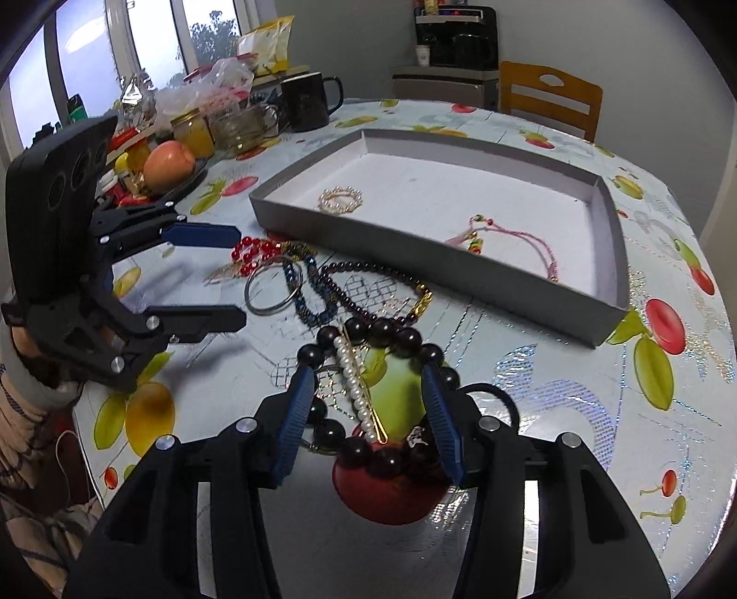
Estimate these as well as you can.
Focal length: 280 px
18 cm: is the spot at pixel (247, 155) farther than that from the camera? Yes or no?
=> yes
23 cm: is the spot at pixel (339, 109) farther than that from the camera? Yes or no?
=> yes
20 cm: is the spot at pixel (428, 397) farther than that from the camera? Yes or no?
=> no
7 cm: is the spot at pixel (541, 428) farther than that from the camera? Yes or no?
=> yes
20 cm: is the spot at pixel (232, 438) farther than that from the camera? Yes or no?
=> no
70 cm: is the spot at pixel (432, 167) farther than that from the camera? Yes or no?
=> no
